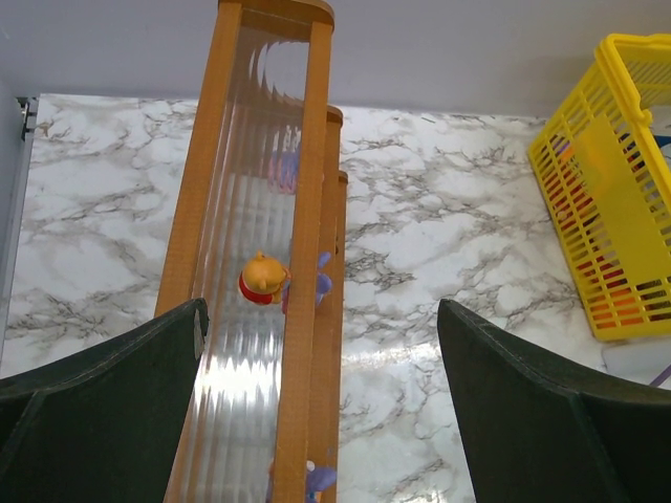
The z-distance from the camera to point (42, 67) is 23.0 inches.
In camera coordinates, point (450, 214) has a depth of 27.8 inches.
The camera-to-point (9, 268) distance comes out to 20.6 inches.
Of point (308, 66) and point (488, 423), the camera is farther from point (308, 66).
